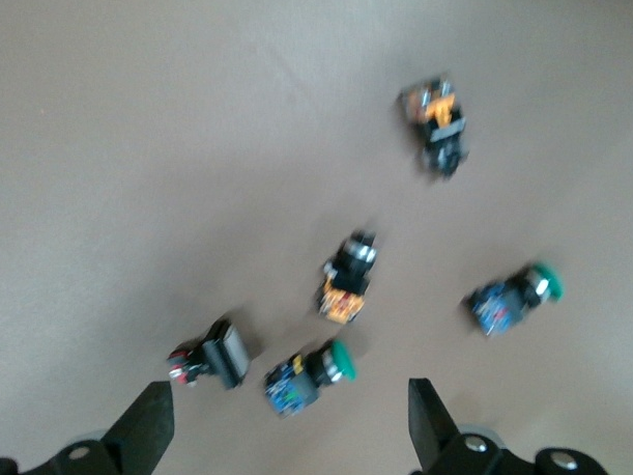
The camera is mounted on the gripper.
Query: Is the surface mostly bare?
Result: Yes, most of the surface is empty.
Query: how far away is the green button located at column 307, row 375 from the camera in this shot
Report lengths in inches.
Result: 13.7 inches
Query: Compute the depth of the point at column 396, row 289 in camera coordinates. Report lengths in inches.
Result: 14.5 inches
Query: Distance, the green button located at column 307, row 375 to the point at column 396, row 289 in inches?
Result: 4.4 inches
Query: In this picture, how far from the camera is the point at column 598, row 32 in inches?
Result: 13.1 inches
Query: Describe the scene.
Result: Five small parts that look like electrical switches or buttons are scattered on a plain grayish surface. They are a little blurry, with black, blue, orange and green sections. Two dark gripper fingers reach in from the bottom edge.
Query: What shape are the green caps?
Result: The green caps look round.
